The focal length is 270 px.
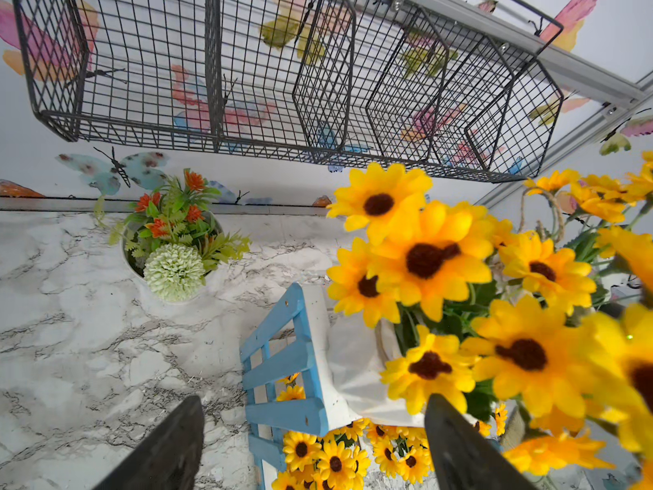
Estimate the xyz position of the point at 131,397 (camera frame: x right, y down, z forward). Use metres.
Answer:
(-0.270, 0.197, 0.359)

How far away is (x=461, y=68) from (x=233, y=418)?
1.941 ft

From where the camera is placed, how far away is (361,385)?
0.180 metres

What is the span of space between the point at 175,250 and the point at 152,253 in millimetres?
27

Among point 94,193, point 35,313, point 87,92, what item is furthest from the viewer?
point 94,193

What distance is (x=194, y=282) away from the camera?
0.316m

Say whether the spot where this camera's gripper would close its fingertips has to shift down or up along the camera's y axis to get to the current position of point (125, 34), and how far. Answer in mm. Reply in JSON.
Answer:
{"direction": "up", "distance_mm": 259}

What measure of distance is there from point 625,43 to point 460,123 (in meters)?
0.262

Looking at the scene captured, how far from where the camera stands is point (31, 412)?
0.312 m

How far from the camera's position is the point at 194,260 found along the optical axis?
31.3 centimetres

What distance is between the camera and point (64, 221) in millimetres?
415

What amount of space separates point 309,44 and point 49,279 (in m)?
0.476

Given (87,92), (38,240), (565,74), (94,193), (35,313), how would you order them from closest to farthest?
(87,92) < (35,313) < (38,240) < (94,193) < (565,74)

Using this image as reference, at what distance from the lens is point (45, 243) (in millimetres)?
393

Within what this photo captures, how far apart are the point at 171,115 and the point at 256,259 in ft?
0.857

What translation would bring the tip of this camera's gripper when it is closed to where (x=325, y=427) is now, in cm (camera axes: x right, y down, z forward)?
(0.5, 6.9, 9.9)

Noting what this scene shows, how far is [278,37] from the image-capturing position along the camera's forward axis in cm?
33.1

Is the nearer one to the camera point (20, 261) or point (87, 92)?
point (87, 92)

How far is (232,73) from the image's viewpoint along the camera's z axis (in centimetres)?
35.0

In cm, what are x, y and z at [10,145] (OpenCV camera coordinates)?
(-43.2, -12.8, 35.0)

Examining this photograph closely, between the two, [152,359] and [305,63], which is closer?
[305,63]

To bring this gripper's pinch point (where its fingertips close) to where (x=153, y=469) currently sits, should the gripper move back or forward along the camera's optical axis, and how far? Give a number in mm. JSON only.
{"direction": "back", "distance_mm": 26}

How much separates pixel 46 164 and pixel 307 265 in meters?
0.449

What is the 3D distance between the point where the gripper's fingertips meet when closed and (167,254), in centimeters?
27.3

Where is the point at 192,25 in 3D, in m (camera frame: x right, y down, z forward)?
(-0.143, -0.218, 0.287)

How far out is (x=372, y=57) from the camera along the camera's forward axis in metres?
0.374

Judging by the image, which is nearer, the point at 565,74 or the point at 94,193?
the point at 94,193
